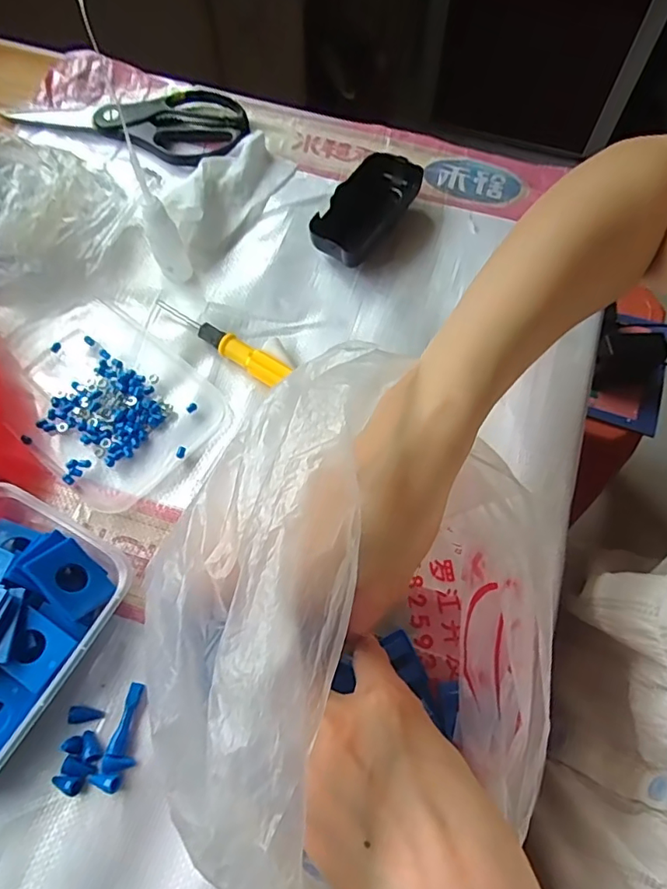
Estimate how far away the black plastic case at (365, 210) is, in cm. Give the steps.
Edge pixels: (404, 157), (327, 255)
Actual size across the view ~ 10.1 cm
Apparent size = sqrt((404 - 327)**2 + (255 - 157)**2) = 125 px
Focal length ~ 530 px
Depth = focal length * actual size / apparent size = 530 * 10.1 / 125 = 42.8 cm
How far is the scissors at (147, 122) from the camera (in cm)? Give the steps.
Edge pixels: (8, 121), (225, 95)
Actual size across the view ~ 19.8 cm
Apparent size = sqrt((225 - 8)**2 + (121 - 95)**2) = 219 px
Depth = focal length * actual size / apparent size = 530 * 19.8 / 219 = 47.9 cm
